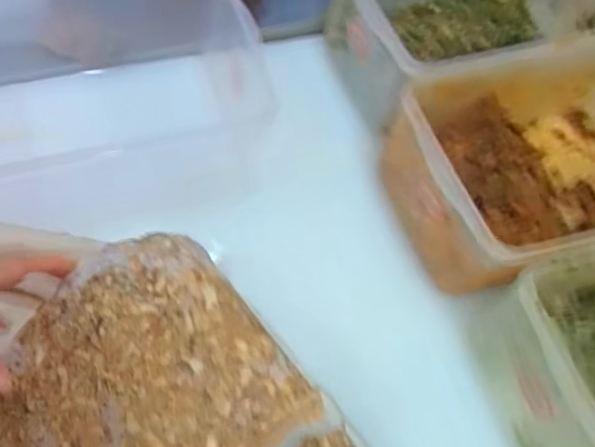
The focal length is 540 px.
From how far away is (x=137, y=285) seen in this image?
1.036ft

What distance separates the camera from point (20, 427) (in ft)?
1.003

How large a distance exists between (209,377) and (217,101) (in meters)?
0.414

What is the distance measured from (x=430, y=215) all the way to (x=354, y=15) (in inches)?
9.18

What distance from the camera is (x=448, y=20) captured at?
69.8 centimetres

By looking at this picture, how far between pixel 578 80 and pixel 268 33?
0.327 meters

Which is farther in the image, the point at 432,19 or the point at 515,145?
the point at 432,19

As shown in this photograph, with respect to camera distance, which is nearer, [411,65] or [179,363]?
[179,363]

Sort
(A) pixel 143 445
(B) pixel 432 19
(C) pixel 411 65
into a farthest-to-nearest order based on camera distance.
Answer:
(B) pixel 432 19 → (C) pixel 411 65 → (A) pixel 143 445

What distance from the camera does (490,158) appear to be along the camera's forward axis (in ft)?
1.904

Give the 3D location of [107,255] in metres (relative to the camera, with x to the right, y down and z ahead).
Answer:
(-0.127, 0.021, 0.340)

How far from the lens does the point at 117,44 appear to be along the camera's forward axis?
602mm

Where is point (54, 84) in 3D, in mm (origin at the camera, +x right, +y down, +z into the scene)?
(-277, -158, 588)

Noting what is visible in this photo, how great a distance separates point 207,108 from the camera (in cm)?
63.0

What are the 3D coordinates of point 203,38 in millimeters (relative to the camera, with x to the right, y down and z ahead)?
(-112, -207, 632)

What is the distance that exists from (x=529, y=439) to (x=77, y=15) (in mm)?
585

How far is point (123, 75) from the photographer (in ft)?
2.009

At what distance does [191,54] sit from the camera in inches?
25.33

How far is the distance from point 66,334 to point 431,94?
41.6 centimetres

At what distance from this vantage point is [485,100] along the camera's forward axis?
0.603m

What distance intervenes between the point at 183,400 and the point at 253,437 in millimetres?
44

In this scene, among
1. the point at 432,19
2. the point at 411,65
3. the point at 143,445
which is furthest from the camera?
the point at 432,19
